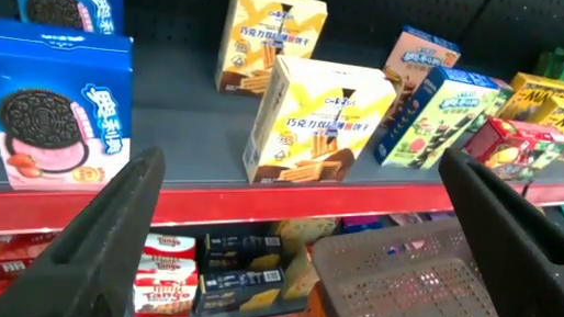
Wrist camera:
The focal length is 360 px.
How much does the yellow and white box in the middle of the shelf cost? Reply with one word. Unknown
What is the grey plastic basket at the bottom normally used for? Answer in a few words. Holding or carrying items
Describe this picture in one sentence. Boxes of packaged snacks stand on dark shelves with a red front edge, with a grey plastic basket below and black gripper fingers at the sides.
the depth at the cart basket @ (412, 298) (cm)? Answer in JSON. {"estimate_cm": 52.3}
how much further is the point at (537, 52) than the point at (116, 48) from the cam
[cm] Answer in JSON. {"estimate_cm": 53.3}
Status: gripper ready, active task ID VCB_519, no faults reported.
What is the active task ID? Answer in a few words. VCB_519
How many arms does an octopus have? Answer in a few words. Eight arms
